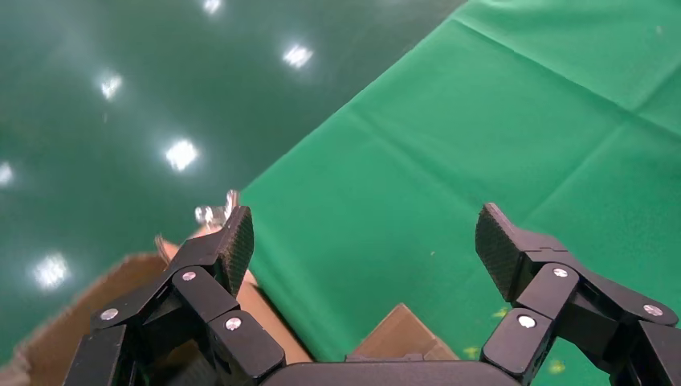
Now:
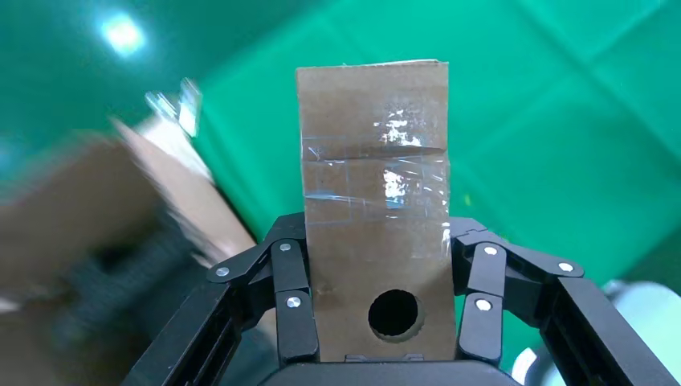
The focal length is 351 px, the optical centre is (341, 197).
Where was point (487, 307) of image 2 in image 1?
on the gripper
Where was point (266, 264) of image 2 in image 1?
on the gripper
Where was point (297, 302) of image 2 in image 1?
on the gripper
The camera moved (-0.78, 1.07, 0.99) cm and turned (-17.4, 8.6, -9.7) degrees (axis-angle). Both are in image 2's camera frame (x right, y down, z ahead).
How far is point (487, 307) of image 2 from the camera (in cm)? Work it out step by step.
In image 1: it moves with the camera, so can't triangulate
Depth ≈ 8.2 cm
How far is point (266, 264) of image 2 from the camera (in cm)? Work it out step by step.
In image 1: it moves with the camera, so can't triangulate
Depth ≈ 10.9 cm
